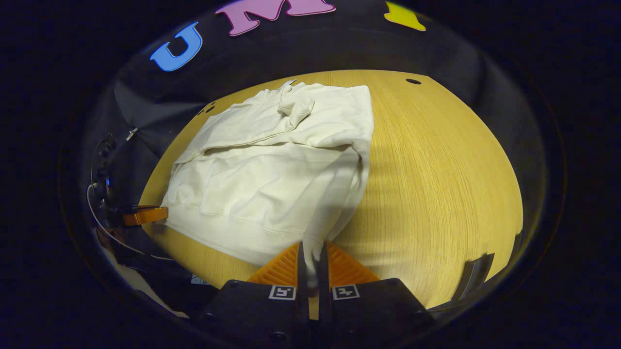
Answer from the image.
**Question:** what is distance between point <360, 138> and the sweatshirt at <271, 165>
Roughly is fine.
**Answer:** 14 centimeters

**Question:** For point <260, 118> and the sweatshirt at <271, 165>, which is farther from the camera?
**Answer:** Point <260, 118>

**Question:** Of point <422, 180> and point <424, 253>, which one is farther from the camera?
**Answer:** Point <422, 180>

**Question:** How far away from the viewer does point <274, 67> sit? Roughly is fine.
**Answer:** 45 centimeters

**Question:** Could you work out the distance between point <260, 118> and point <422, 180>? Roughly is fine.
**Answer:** 34 centimeters

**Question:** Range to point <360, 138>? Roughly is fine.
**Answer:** 22 centimeters

